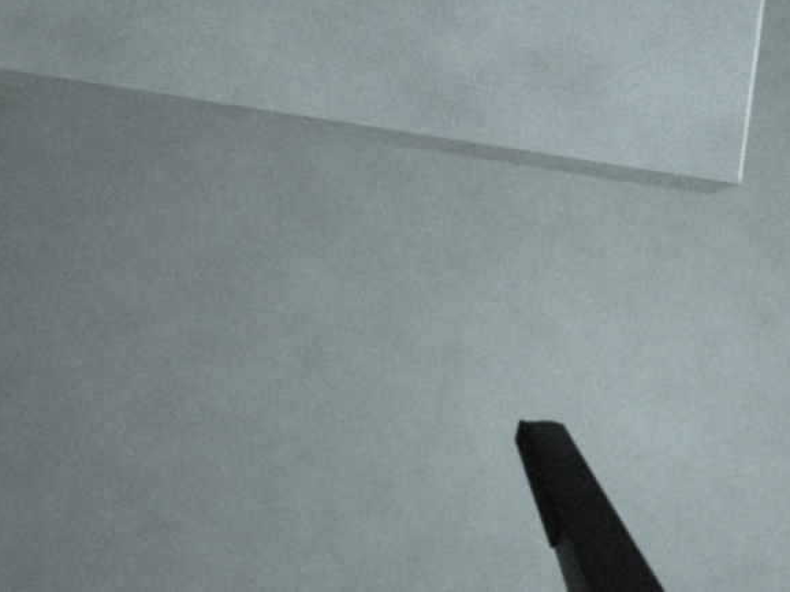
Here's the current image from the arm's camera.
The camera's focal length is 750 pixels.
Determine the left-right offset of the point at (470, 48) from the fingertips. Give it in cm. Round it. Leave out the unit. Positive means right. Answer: 7
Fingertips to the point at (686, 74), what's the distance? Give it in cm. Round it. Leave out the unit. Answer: 19
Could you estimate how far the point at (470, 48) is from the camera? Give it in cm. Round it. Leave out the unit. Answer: 25
